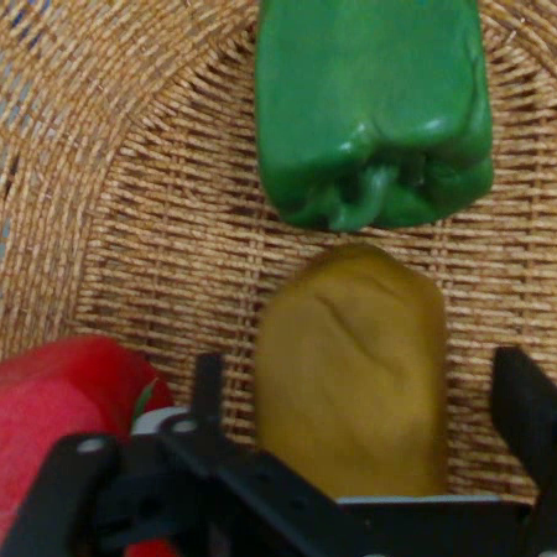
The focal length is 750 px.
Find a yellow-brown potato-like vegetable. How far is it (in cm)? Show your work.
Location: (353, 371)
Edges: (254, 370), (444, 370)
Size in pixels = 444 - 254 = 190 px
True size ≈ 5.2 cm
Depth = focal length × true size / size in pixels = 750 × 5.2 / 190 = 20.5 cm
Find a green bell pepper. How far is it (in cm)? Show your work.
Location: (371, 107)
Edges: (255, 116), (490, 116)
Size in pixels = 490 - 255 = 235 px
True size ≈ 6.0 cm
Depth = focal length × true size / size in pixels = 750 × 6.0 / 235 = 19.1 cm
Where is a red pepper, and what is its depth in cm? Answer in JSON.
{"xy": [25, 458], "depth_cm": 18.6}
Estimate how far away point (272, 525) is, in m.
0.107
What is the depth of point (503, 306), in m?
0.230
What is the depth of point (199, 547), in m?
0.148
